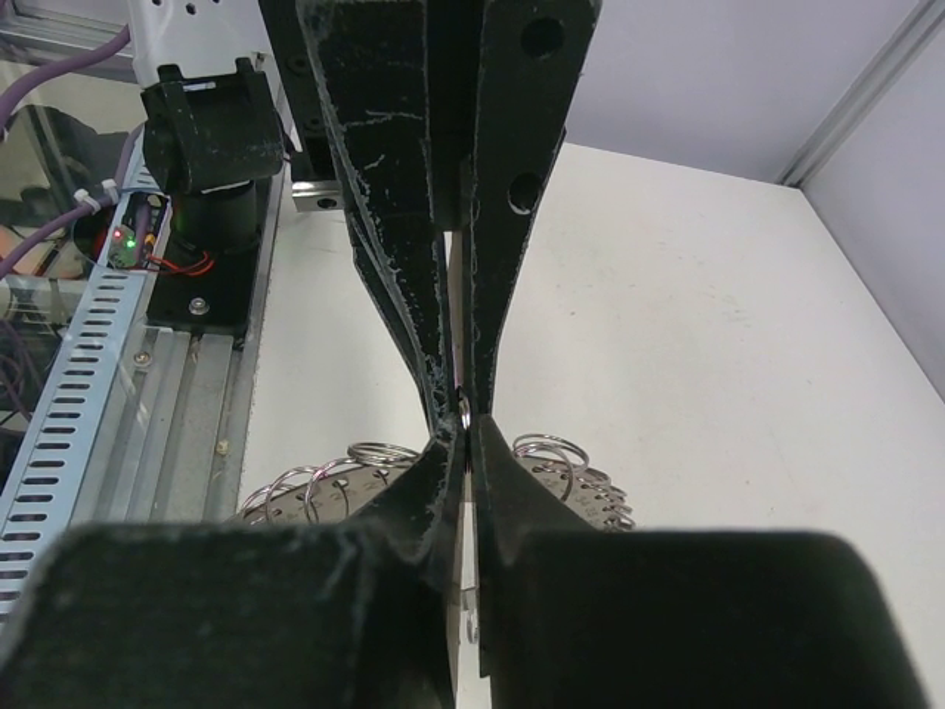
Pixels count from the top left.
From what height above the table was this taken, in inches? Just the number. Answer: 14.5
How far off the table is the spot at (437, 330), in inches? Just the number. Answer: 10.3
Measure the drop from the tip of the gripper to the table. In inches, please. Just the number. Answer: 9.5
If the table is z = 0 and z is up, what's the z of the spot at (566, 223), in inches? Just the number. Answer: 0.0
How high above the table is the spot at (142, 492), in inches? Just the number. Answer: 0.0
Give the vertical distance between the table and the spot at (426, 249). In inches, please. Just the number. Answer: 10.9
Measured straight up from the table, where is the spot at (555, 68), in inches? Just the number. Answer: 12.6
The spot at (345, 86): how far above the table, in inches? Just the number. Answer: 12.2
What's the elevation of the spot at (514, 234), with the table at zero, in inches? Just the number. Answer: 11.2
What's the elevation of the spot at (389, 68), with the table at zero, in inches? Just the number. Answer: 12.4
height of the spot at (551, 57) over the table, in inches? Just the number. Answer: 12.7
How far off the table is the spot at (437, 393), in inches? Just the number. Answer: 9.6
